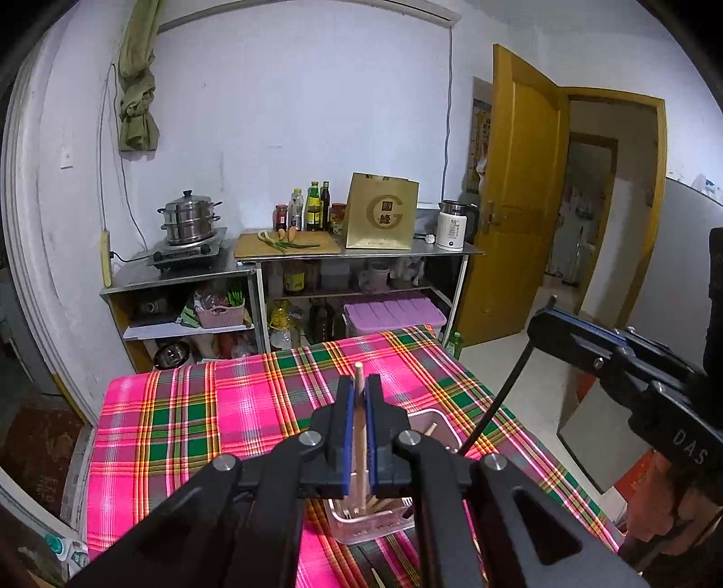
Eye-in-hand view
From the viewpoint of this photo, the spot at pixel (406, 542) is 26.3 cm away.
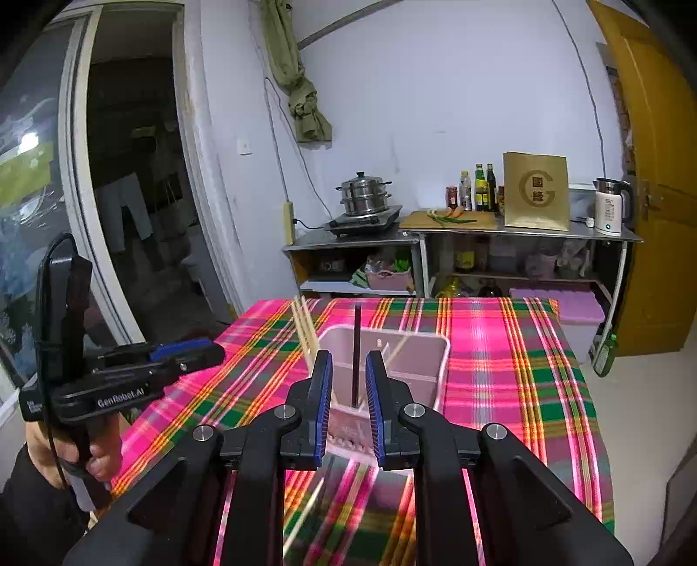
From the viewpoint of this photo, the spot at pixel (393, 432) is 7.2 cm away.
